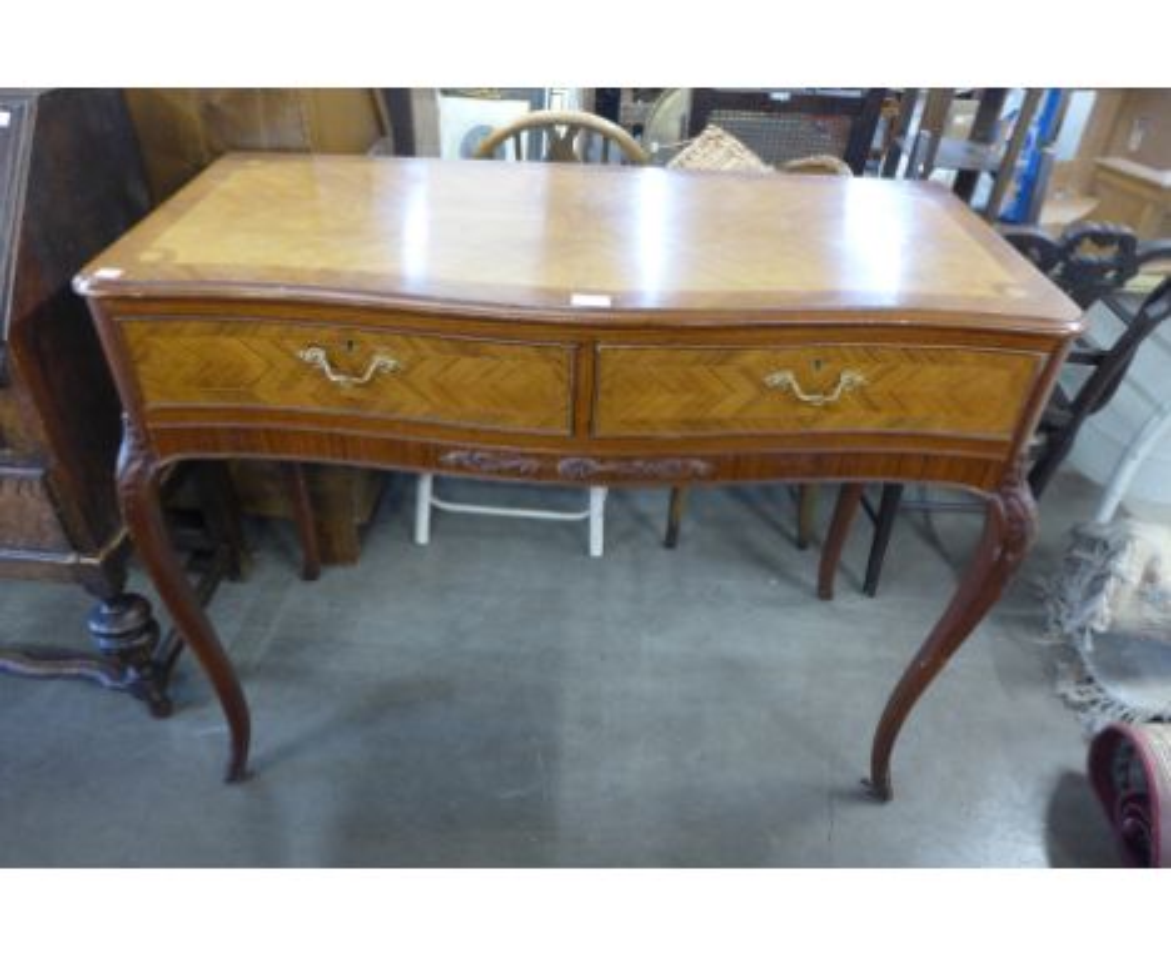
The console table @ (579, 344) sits 118 cm from the camera.
